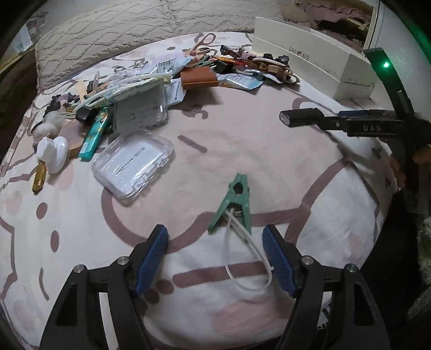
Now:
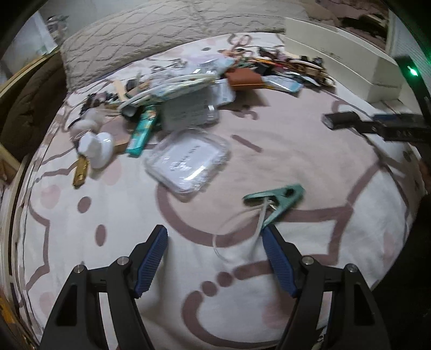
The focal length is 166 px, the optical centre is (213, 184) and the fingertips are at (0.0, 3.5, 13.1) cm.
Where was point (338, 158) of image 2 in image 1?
[294, 156]
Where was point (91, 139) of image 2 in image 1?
[47, 144]
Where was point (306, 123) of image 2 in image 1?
[261, 121]
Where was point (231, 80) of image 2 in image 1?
[184, 79]
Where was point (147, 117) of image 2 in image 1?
[100, 120]
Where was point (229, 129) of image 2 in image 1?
[176, 130]
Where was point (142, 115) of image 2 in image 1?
[96, 117]
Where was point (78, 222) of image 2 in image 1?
[36, 229]
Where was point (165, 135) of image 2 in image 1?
[115, 138]
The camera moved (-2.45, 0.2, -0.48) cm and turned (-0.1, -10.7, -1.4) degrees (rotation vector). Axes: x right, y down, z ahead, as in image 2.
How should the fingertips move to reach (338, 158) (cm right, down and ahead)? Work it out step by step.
In image 1: (294, 156)
Lens distortion: too large to triangulate
Depth ≈ 14.0 cm
Right of the camera ≈ 13.4 cm
Down from the camera ≈ -2.9 cm
From the fingertips = (right, down, depth) - fingertips = (13.4, -2.9, 14.0) - (0.0, 3.5, 13.1) = (13.4, -6.4, 0.9) cm
Between the fingers? no
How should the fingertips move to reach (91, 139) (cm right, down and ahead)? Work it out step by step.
In image 1: (47, 144)
Lens distortion: too large to triangulate
Depth ≈ 15.1 cm
Right of the camera ≈ -14.5 cm
Down from the camera ≈ -5.4 cm
From the fingertips = (right, down, depth) - fingertips = (-14.5, -5.4, 15.1) - (0.0, 3.5, 13.1) = (-14.5, -8.9, 2.0) cm
Between the fingers? no
